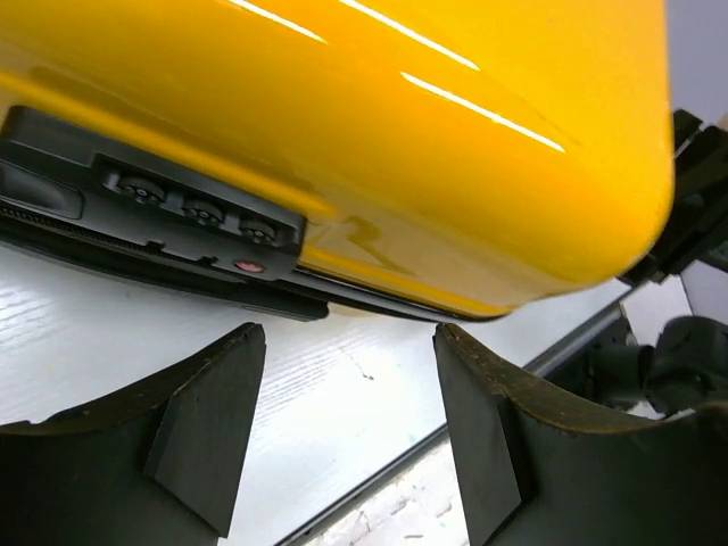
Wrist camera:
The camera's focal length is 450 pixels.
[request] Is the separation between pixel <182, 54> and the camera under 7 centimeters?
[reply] no
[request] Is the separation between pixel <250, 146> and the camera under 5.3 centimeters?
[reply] no
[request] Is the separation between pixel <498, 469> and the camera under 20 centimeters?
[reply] yes
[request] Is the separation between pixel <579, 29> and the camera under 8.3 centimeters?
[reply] no
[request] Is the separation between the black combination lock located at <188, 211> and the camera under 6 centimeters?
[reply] no
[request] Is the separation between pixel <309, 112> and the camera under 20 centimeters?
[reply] yes
